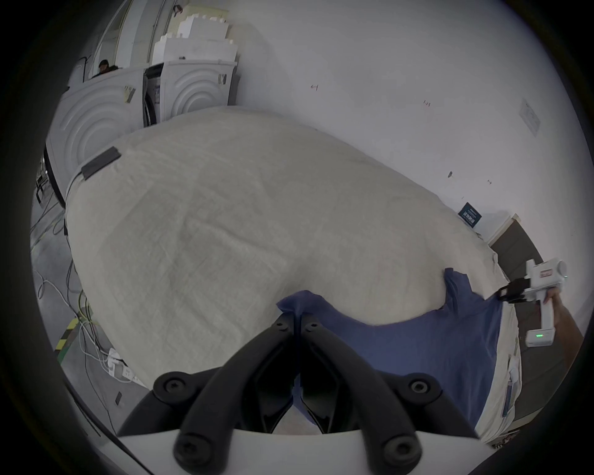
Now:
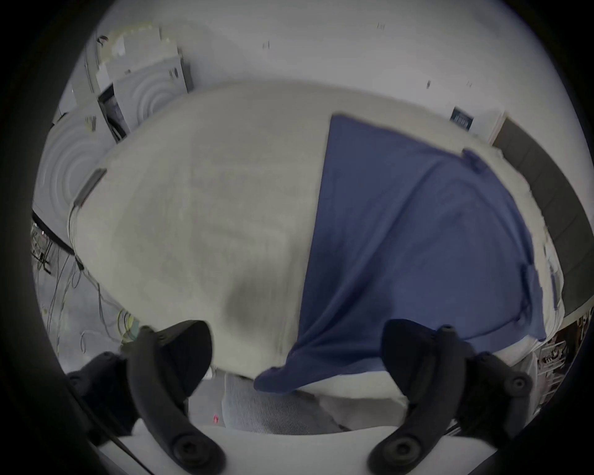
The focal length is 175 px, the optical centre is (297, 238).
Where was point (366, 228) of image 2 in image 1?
hidden
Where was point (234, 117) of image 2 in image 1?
[249, 166]
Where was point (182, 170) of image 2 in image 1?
[178, 213]
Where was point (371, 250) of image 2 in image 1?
hidden
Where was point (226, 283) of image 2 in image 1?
[183, 355]
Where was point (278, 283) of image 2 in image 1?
hidden
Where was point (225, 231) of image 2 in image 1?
[194, 308]
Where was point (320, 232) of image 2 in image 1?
hidden
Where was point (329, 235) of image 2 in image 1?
hidden
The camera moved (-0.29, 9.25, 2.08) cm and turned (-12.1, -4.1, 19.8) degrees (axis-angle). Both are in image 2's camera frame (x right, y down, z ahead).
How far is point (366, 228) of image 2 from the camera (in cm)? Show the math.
Match in image 1: hidden, so can't triangulate
Depth ≈ 19.7 cm
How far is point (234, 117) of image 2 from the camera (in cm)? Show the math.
Match in image 1: (249, 166)
Lens distortion: too large to triangulate
Depth ≈ 36.7 cm
